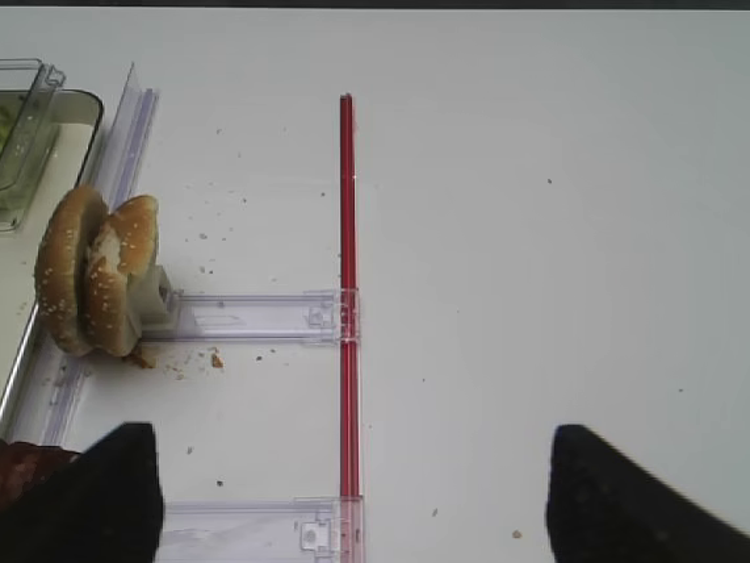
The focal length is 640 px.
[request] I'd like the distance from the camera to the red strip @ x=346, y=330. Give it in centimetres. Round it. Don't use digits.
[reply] Forty centimetres
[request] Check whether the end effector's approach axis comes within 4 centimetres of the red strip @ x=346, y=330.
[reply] No
